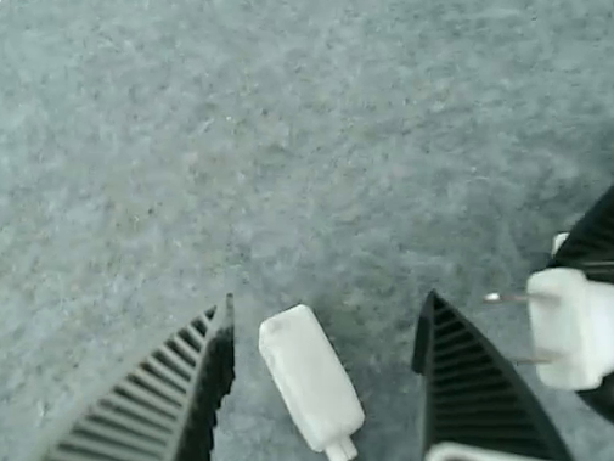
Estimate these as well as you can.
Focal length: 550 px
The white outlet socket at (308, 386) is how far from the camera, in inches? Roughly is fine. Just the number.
8

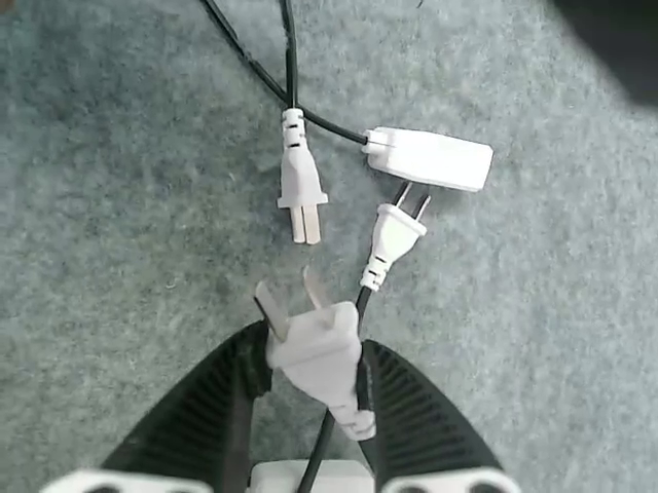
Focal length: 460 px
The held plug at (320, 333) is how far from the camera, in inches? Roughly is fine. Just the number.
4

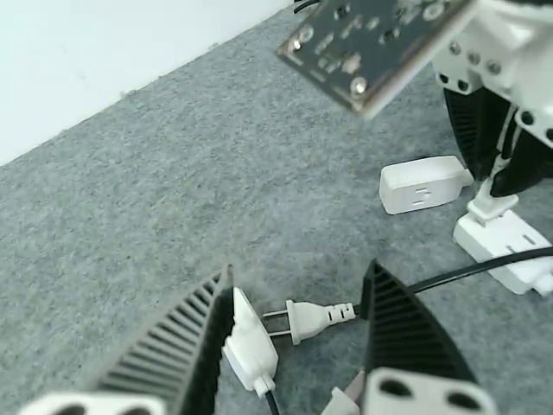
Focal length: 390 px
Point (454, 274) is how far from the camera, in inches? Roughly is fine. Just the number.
8

